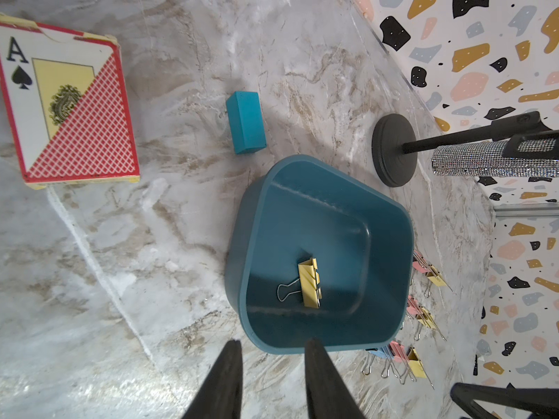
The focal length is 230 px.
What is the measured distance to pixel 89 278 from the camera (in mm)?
175

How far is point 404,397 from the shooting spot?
16.63 inches

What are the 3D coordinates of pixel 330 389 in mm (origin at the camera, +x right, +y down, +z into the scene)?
(14, 47, 64)

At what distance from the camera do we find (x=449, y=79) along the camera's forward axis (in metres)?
0.452

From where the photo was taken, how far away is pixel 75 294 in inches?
6.67

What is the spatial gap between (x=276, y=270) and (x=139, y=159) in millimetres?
167

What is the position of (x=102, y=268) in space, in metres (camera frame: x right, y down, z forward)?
(-0.139, 0.043, 0.179)

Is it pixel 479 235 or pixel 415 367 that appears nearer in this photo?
pixel 415 367

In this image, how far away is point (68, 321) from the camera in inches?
6.56

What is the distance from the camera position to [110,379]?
18.0 centimetres

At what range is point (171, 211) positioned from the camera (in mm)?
208

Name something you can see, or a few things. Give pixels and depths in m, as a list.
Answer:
- card pack [62,102]: 0.154 m

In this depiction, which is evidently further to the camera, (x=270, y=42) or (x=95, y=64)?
(x=270, y=42)

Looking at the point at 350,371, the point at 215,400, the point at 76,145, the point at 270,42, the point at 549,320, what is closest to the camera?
the point at 215,400

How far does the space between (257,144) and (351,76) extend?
8.55 inches

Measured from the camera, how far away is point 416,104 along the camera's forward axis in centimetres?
46.3

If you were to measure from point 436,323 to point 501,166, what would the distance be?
0.371m

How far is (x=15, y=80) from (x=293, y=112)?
23.4 centimetres
